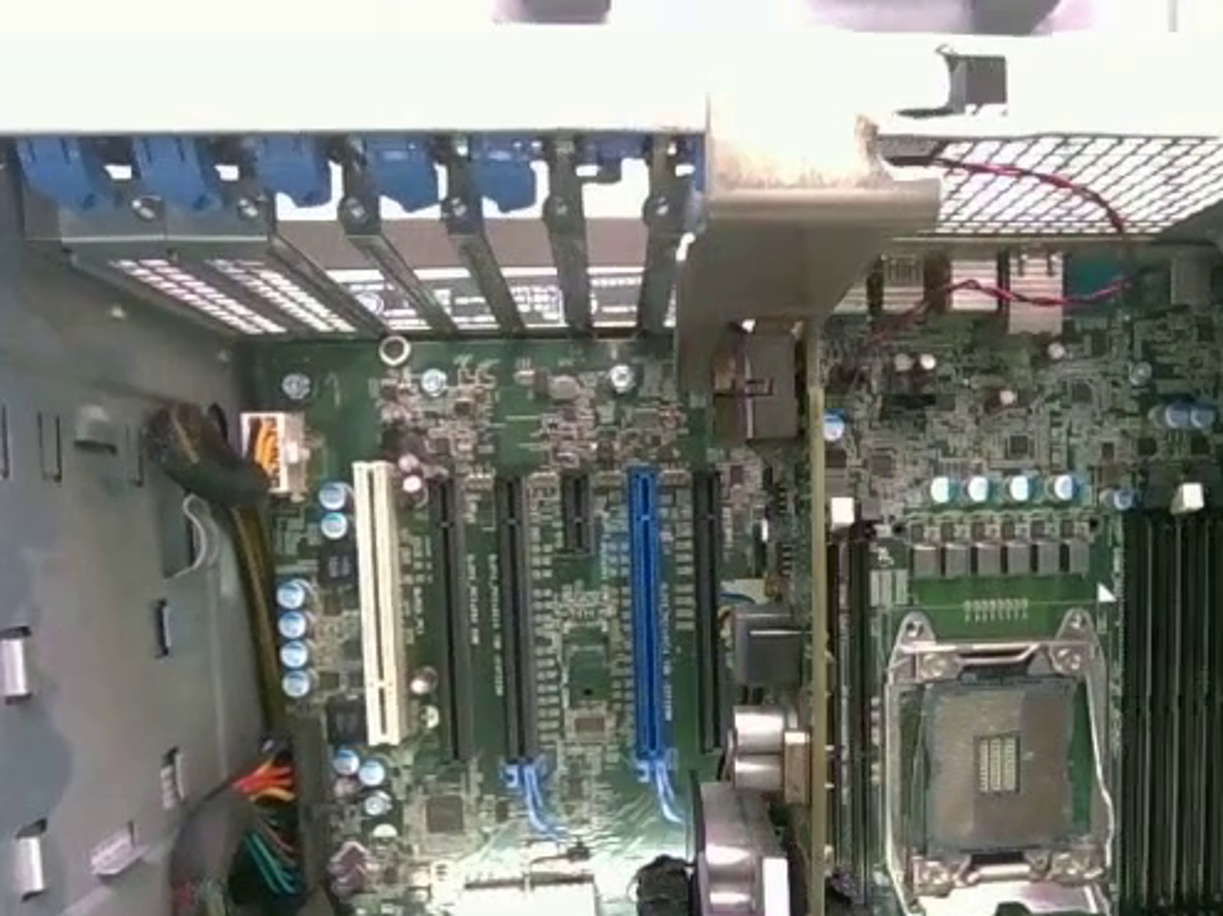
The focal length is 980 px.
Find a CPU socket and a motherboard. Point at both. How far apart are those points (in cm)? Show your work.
CPU socket: pixel (996, 724), depth: about 32.3 cm
Motherboard: pixel (533, 538), depth: about 30.8 cm
Difference in the image plane: about 16.3 cm
Depth difference = 32.3 - 30.8 = 1.5 cm
Distance = sqrt(difference in the image plane^2 + depth difference^2) = sqrt(16.3^2 + 1.5^2) = 16.4 cm
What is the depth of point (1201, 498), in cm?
30.7
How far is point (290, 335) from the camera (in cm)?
28.7
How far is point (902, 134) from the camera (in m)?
0.162
